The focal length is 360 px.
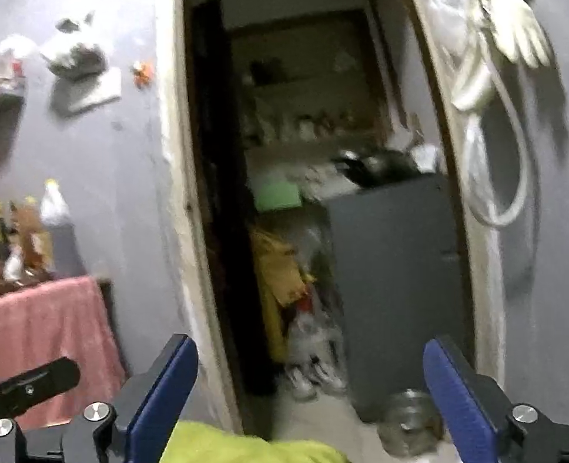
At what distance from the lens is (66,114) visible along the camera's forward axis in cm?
86.3

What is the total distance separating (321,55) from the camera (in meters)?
2.063

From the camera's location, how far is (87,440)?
0.213 feet

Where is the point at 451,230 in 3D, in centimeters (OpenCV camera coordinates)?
(57.2, -0.5, 114.8)

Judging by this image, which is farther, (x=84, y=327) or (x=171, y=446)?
(x=84, y=327)

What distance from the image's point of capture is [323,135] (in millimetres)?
2075

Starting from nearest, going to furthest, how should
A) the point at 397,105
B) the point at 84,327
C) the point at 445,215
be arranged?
the point at 84,327 → the point at 445,215 → the point at 397,105

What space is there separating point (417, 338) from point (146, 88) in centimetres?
114.4

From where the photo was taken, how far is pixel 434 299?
1.145 metres

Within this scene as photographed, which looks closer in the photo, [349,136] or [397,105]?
[397,105]

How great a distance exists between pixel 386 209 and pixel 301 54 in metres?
1.414

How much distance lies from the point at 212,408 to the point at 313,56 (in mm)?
2010

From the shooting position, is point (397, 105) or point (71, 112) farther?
point (397, 105)

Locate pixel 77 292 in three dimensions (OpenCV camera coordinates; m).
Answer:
(-0.461, 0.130, 0.702)

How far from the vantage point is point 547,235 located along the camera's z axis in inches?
25.69

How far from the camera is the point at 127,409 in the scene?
0.080 metres

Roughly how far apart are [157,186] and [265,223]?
1.194 meters

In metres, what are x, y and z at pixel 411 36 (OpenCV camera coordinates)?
(0.561, -0.886, 1.391)

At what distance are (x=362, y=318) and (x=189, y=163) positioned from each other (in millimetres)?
736

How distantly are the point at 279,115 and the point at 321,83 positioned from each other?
325 mm

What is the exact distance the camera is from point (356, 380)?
3.833 feet

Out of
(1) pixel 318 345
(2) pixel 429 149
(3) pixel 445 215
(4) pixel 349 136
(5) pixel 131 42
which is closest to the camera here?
(5) pixel 131 42

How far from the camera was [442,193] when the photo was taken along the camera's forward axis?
115.1cm
